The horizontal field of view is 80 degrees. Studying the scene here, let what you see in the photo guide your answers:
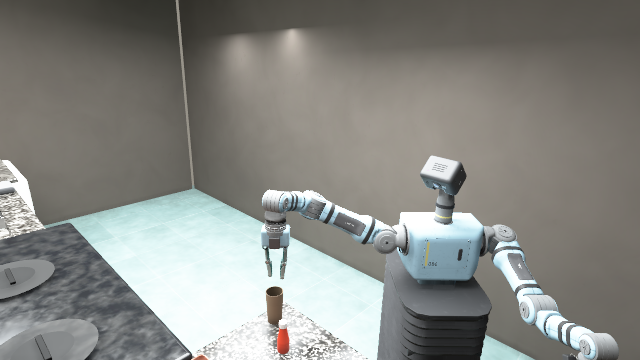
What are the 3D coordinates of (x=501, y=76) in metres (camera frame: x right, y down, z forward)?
(0.982, -0.560, 2.066)

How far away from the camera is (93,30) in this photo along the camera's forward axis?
3.702 metres

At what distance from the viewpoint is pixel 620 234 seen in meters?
1.845

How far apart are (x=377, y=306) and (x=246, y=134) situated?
83.05 inches

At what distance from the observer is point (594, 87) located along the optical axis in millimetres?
1793

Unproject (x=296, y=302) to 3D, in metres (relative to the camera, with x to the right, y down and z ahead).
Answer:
(-0.168, 0.877, 2.733)

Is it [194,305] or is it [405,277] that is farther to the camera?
[194,305]

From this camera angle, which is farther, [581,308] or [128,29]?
[128,29]

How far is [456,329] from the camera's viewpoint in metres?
1.288

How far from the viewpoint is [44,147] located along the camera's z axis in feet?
11.952

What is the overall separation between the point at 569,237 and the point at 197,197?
382.0 cm

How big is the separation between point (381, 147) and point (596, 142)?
1.257 m

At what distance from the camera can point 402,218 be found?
55.82 inches

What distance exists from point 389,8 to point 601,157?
1.475m

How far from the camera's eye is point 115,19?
3814 mm

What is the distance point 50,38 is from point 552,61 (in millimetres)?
4002

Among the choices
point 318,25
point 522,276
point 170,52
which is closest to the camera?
point 522,276

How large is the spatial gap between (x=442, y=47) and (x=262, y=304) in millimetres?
2062

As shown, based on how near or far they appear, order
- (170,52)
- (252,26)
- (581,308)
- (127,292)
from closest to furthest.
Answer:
1. (127,292)
2. (581,308)
3. (252,26)
4. (170,52)

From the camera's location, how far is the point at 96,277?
138.6 centimetres

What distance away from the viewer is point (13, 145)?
3.470 meters

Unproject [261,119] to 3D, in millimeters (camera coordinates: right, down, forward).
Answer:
(-555, -574, 3622)
